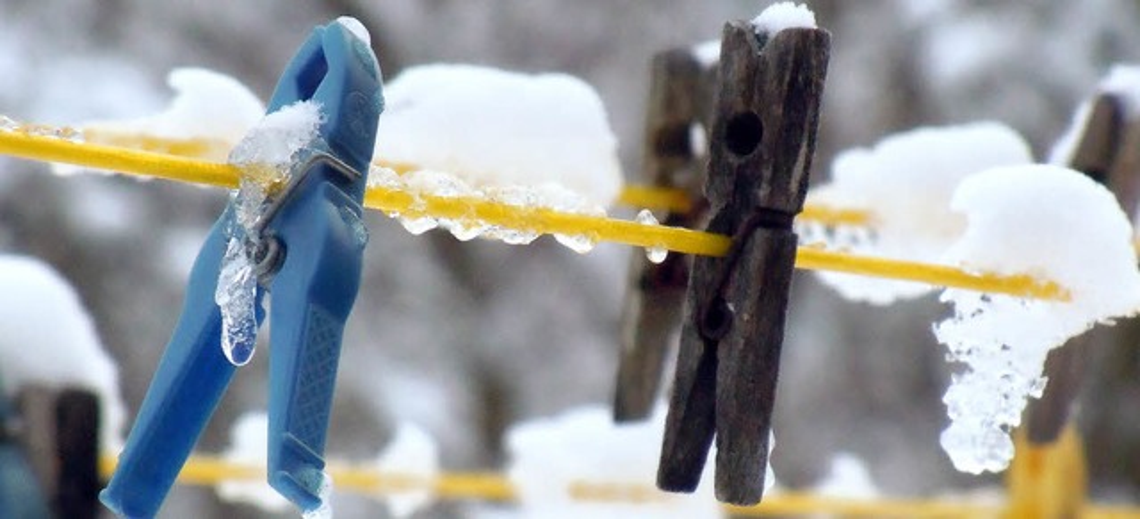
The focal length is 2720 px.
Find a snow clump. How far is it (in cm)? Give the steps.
Location: (501, 129)
Edges: (385, 107), (617, 148)
Apparent size = sqrt((617 - 385)^2 + (148 - 107)^2) = 236 px
Physical size: about 4.7 cm
Distance from the camera = focal length * physical size / apparent size = 2720 * 4.7 / 236 = 54.2 cm
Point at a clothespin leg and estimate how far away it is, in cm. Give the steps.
Location: (752, 368)
Edges: (734, 503), (770, 229)
Apparent size = sqrt((770 - 734)^2 + (503 - 229)^2) = 276 px
Physical size: about 4.5 cm
Distance from the camera = focal length * physical size / apparent size = 2720 * 4.5 / 276 = 44.3 cm
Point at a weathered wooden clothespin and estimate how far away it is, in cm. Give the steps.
Location: (750, 264)
Edges: (718, 496), (786, 29)
Apparent size = sqrt((786 - 718)^2 + (496 - 29)^2) = 472 px
Physical size: about 7.7 cm
Distance from the camera = focal length * physical size / apparent size = 2720 * 7.7 / 472 = 44.4 cm
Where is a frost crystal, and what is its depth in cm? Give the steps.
Location: (248, 209)
Edges: (223, 352), (284, 107)
Apparent size = sqrt((284 - 223)^2 + (352 - 107)^2) = 252 px
Physical size: about 3.7 cm
Distance from the camera = focal length * physical size / apparent size = 2720 * 3.7 / 252 = 39.9 cm
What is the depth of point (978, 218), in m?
0.496
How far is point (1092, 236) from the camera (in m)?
0.492
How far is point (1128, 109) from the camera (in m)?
0.552
